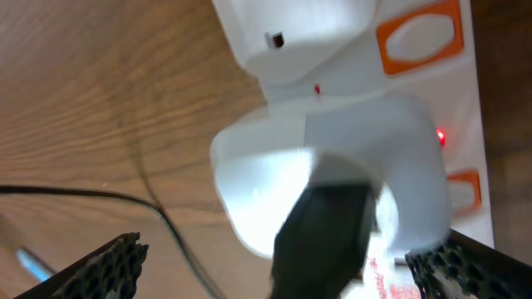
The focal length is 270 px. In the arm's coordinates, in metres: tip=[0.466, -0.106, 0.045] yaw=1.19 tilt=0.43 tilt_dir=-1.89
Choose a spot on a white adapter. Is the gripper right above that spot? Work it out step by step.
White adapter: at (333, 158)
Going straight down, the gripper lands at: (262, 247)
Gap right in the picture ~ 0.021 m
Gap up in the picture ~ 0.043 m
Picture right, in the arm's axes = (cos(yaw), sin(yaw)) = (cos(1.19), sin(1.19)) = (0.372, 0.928)
Picture up, in the arm's axes = (-sin(yaw), cos(yaw)) = (-0.928, 0.372)
Move = gap right * picture right + gap up * picture up = 0.021 * (0.372, 0.928) + 0.043 * (-0.928, 0.372) = (-0.032, 0.035) m
Target = tip + move = (0.466, -0.106) + (-0.032, 0.035) = (0.434, -0.071) m
Distance to move = sqrt((-0.032)**2 + 0.035**2) = 0.047 m
Lined up (within 0.02 m)? 0.047 >= 0.02, so no
